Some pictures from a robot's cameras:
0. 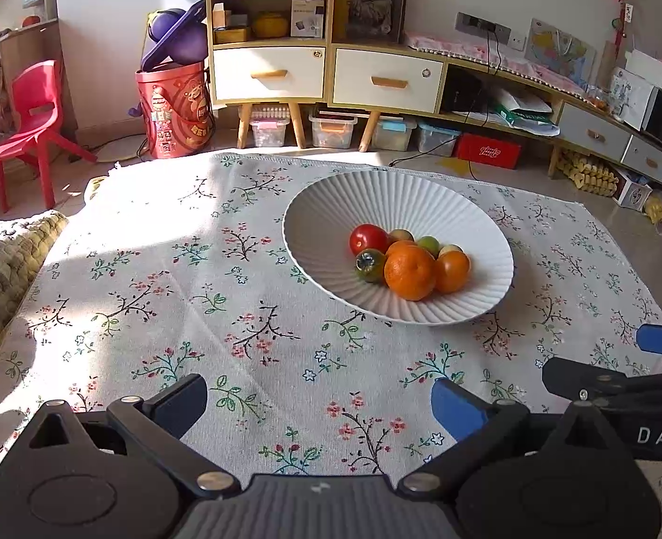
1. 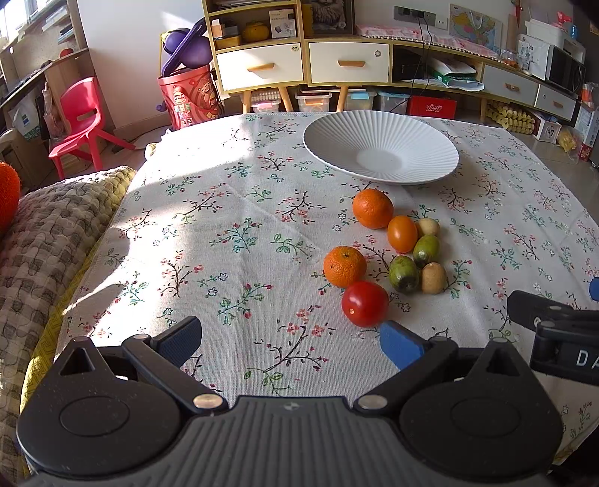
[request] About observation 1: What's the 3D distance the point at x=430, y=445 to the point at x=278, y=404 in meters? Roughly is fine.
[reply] It's about 0.04 m.
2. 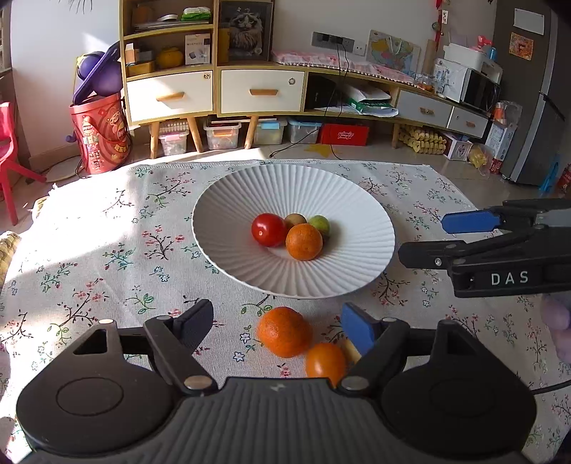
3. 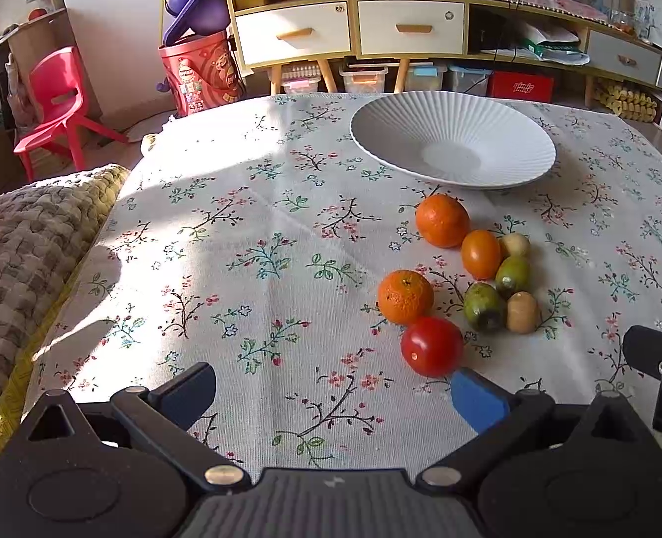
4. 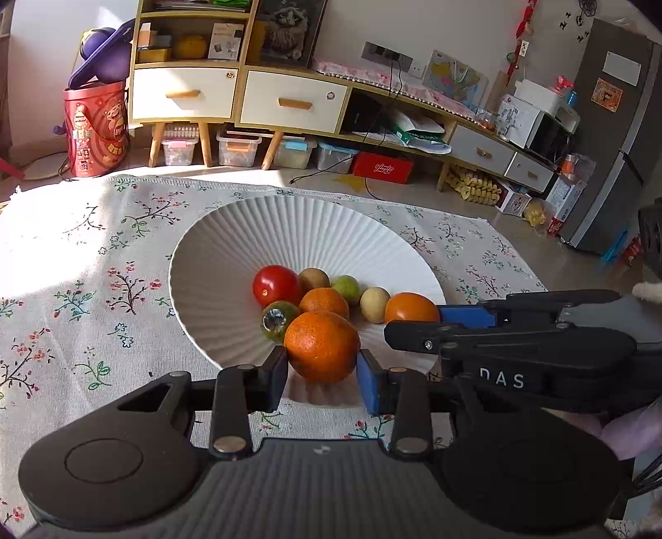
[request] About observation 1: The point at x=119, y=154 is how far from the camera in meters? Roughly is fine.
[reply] Close to 1.25 m.
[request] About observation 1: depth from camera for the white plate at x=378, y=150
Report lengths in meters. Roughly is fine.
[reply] It's about 0.38 m away.
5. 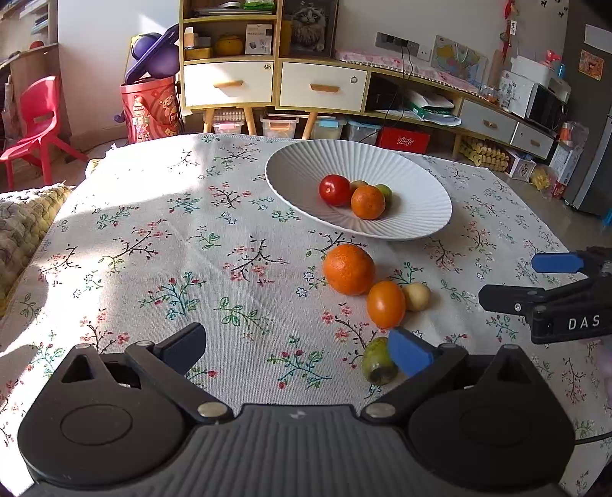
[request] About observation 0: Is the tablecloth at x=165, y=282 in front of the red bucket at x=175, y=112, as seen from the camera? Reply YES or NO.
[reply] YES
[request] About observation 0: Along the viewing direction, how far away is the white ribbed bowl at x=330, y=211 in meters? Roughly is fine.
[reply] I'd estimate 0.34 m.
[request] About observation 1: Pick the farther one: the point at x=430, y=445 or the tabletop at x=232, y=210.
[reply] The tabletop at x=232, y=210, by depth.
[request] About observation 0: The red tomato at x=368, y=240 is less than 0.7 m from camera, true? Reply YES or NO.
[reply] YES
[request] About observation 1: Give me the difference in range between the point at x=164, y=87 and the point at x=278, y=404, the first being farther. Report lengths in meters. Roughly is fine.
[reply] I'd say 0.96 m.
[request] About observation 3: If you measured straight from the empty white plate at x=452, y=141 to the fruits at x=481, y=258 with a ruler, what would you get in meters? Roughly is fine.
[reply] Around 0.19 m.
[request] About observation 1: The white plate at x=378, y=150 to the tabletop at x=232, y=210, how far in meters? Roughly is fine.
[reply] Best guess: 0.23 m.
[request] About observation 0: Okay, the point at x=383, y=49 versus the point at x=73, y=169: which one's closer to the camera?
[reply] Looks like the point at x=383, y=49.
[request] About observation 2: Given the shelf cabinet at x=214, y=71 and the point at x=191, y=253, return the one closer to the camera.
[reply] That would be the point at x=191, y=253.
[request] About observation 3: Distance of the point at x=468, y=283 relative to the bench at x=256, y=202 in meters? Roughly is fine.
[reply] roughly 0.20 m
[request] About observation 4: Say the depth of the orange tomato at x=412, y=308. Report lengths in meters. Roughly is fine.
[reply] The orange tomato at x=412, y=308 sits about 0.19 m away.
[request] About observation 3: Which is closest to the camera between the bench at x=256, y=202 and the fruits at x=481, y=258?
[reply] That's the fruits.
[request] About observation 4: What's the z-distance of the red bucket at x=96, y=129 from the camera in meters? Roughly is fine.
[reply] The red bucket at x=96, y=129 sits about 0.76 m away.
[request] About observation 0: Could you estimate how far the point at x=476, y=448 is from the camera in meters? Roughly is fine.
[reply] Maybe 0.07 m.
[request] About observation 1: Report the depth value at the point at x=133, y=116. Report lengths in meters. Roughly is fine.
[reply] Around 1.32 m.
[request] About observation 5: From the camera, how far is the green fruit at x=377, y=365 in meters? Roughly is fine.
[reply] About 0.17 m from the camera.
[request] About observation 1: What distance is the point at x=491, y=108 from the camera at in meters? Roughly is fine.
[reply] About 1.18 m.
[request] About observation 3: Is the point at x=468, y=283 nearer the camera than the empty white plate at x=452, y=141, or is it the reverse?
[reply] the point at x=468, y=283
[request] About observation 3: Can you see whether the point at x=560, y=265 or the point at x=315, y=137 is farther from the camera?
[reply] The point at x=315, y=137, I'd say.
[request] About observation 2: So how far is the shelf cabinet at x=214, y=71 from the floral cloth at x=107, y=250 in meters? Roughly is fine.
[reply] Just about 0.94 m.
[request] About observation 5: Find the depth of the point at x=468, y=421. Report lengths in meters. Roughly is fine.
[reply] About 0.05 m from the camera.
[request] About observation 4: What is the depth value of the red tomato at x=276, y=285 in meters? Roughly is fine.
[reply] It's about 0.22 m away.
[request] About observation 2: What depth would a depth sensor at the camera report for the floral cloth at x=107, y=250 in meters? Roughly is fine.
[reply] Roughly 0.26 m.
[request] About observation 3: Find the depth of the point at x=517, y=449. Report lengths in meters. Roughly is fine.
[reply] 0.07 m, roughly.
